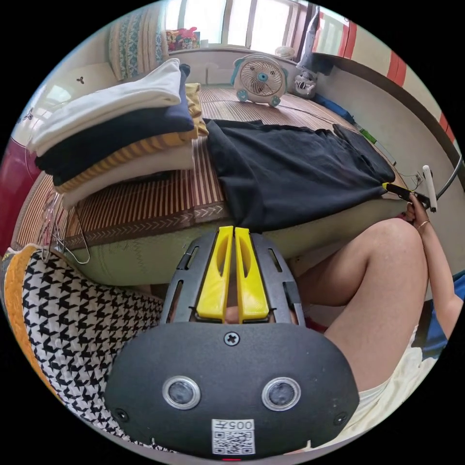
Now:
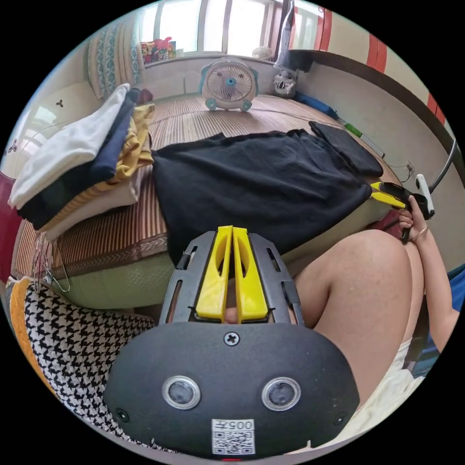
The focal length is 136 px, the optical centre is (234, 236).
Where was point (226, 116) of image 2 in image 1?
[257, 108]
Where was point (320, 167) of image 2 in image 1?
[344, 164]
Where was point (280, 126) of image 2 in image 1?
[307, 124]
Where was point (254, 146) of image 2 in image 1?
[289, 135]
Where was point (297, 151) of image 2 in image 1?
[324, 147]
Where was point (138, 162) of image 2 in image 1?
[198, 131]
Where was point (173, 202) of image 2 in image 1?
[232, 173]
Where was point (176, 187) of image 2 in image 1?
[233, 160]
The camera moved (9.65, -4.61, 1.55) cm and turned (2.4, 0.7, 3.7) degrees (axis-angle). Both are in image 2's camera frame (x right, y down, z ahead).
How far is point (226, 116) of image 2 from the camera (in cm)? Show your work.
Match in image 1: (257, 108)
Lens distortion: too large to triangulate
Depth ≈ 48.6 cm
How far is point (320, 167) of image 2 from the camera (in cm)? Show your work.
Match in image 1: (344, 164)
Lens distortion: too large to triangulate
Depth ≈ 33.2 cm
